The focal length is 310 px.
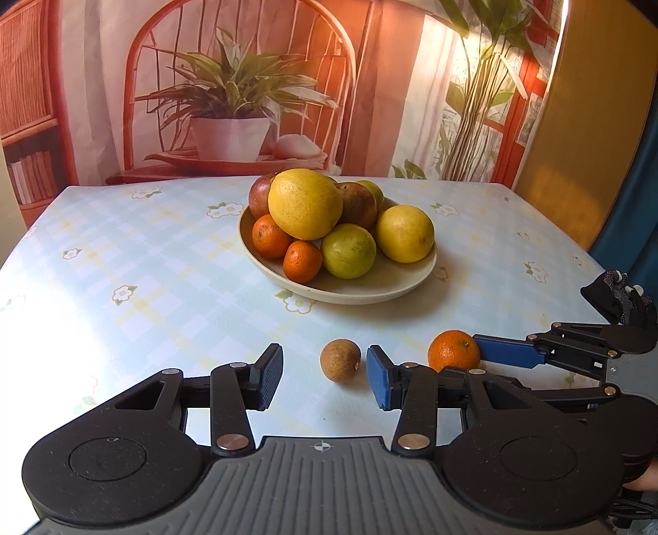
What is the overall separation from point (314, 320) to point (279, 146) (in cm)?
36.4

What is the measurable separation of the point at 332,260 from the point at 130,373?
167 millimetres

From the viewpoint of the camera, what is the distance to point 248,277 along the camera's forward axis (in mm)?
245

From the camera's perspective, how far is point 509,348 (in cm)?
17.1

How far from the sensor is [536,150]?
1.860ft

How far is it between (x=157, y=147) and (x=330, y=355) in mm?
461

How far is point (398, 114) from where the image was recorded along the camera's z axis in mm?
488

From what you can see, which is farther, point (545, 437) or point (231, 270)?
point (231, 270)

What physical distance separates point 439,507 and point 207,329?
7.45 inches

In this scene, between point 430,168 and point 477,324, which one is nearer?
point 477,324

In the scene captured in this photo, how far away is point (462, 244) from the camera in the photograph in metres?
0.328

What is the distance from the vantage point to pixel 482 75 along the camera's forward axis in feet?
1.451

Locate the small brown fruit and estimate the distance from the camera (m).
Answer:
(341,360), 0.172 m

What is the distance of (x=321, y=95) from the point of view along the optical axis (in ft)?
1.425

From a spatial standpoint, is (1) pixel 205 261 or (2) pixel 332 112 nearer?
(1) pixel 205 261

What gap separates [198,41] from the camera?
32.4 centimetres

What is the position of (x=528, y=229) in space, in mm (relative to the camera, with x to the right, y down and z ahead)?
(323, -72, 400)

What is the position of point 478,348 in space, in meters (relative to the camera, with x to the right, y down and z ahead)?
(0.103, 0.049, 0.181)
